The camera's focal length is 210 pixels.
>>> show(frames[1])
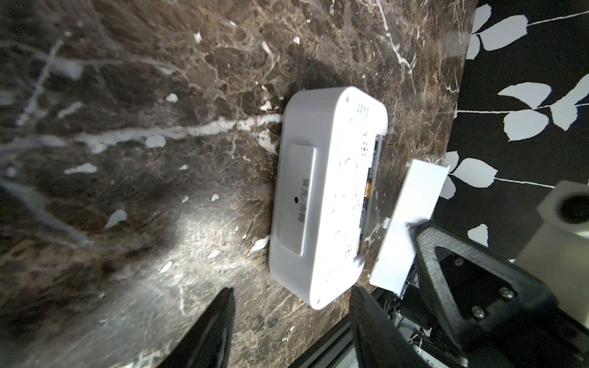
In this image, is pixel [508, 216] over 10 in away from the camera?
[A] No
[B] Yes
[B]
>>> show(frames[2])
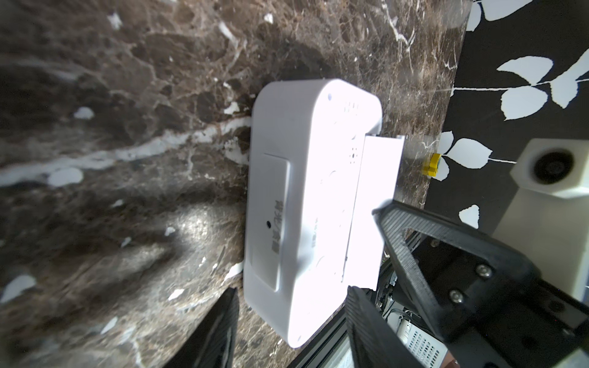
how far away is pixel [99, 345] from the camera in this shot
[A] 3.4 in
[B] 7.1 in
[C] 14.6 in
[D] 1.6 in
[A]
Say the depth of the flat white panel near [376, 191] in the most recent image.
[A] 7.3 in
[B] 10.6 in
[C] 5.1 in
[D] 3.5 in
[C]
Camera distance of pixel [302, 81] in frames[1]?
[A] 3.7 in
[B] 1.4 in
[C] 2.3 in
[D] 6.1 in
[D]
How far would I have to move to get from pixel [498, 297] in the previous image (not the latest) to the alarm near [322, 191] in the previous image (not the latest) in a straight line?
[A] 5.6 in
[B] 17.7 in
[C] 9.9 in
[A]
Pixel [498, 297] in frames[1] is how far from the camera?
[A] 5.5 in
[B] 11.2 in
[A]
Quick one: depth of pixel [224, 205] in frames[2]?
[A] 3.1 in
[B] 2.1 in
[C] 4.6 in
[C]
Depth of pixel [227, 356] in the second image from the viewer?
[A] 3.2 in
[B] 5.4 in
[A]
